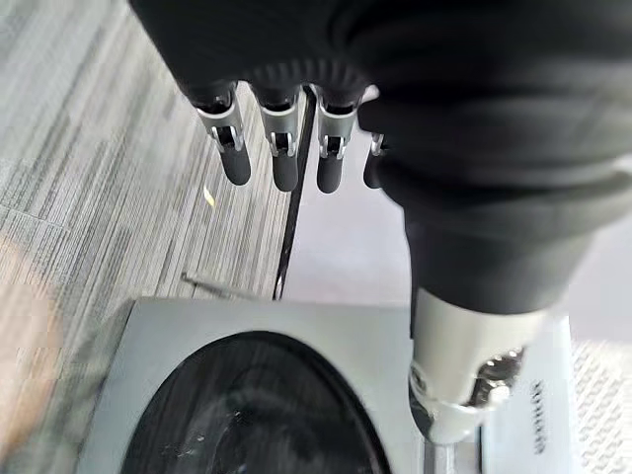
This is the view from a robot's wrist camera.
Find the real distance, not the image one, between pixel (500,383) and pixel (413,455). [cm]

about 33.2 centimetres

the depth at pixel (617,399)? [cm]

about 40.2 centimetres

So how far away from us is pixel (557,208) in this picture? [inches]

about 2.0 inches

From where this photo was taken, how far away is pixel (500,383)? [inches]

about 3.4 inches

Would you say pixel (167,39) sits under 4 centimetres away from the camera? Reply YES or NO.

NO

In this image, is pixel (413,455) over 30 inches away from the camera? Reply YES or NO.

NO

